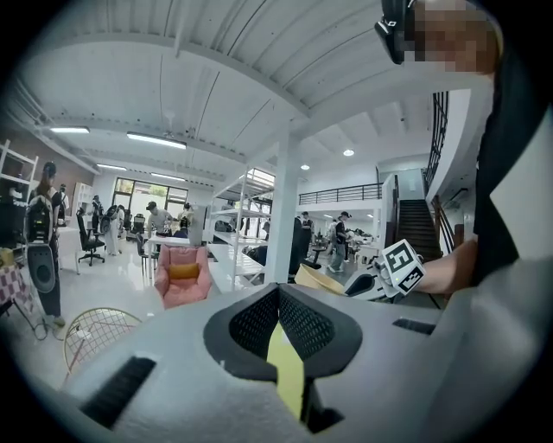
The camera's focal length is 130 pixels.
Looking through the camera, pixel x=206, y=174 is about 4.22 metres away.
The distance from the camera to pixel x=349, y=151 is 5.82 metres.
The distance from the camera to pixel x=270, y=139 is 2.18 metres.
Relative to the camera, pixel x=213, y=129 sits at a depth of 2.04 metres.
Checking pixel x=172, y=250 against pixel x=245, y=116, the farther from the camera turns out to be pixel x=245, y=116.
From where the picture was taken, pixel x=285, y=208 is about 1.69 metres away.
